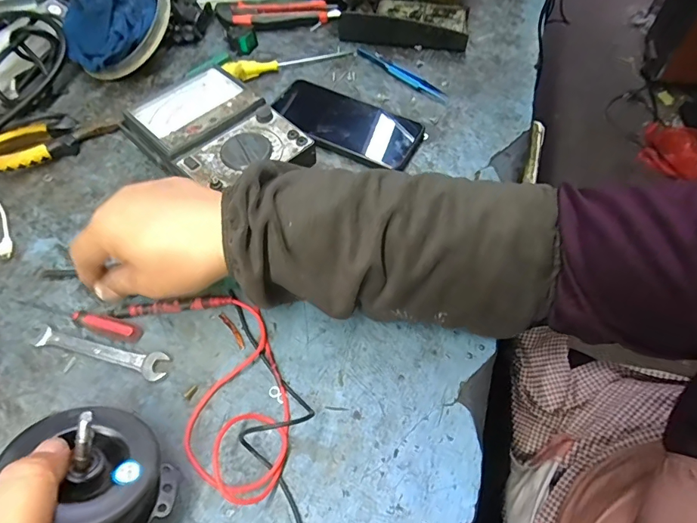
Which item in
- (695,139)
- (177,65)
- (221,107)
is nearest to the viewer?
(221,107)

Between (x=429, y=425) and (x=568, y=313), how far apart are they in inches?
4.99

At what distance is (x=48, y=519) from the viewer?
0.199 meters

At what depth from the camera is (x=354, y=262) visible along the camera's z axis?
291 millimetres

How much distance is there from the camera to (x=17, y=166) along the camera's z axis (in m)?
0.429

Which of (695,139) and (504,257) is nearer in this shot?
(504,257)

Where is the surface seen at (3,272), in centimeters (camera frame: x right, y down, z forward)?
(-30.7, 1.0, 38.4)

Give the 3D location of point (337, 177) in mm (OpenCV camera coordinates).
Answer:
(-8, -62, 320)

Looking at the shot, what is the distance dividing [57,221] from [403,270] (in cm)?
33.7

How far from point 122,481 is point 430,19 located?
0.603 metres

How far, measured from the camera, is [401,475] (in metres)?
0.294

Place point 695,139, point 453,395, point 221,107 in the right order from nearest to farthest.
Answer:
point 453,395 → point 221,107 → point 695,139

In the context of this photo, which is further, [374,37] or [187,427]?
[374,37]

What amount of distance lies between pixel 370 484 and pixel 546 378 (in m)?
0.352

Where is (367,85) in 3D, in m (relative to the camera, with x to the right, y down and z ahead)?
(0.023, -0.208, 0.510)

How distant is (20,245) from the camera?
398 mm

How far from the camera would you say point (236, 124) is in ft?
1.395

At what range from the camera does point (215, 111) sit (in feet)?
1.370

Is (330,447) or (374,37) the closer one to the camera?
(330,447)

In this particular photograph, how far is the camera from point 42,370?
1.111 ft

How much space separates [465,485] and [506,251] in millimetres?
159

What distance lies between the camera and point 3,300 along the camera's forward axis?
1.211ft

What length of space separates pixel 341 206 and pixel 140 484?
8.03 inches
